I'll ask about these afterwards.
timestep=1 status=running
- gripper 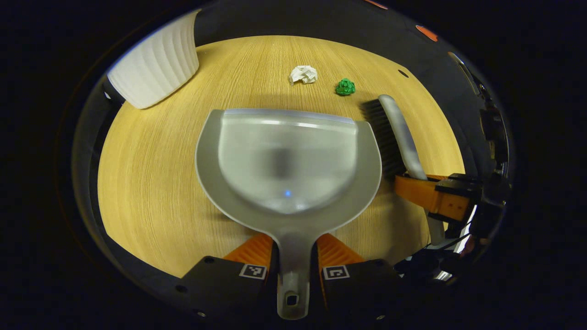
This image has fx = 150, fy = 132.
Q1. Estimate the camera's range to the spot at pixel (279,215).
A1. about 144 mm

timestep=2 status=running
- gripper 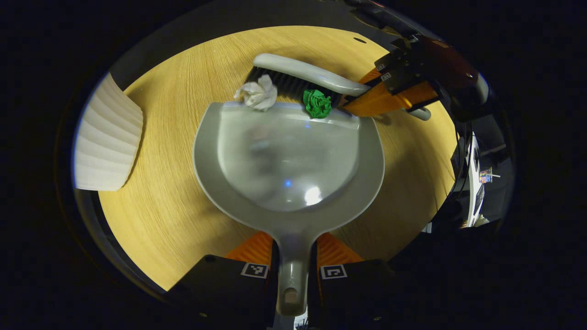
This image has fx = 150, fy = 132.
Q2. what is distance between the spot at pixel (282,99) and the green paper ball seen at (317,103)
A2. about 51 mm

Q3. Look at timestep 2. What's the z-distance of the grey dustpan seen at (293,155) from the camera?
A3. about 164 mm

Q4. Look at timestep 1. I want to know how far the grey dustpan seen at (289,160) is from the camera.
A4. about 164 mm

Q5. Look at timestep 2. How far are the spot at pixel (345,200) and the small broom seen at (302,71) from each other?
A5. about 166 mm

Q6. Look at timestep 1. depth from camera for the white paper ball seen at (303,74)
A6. about 199 mm

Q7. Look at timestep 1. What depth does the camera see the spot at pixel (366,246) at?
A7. about 162 mm

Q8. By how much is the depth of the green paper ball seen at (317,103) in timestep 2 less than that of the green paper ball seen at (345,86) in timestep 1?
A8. 57 mm

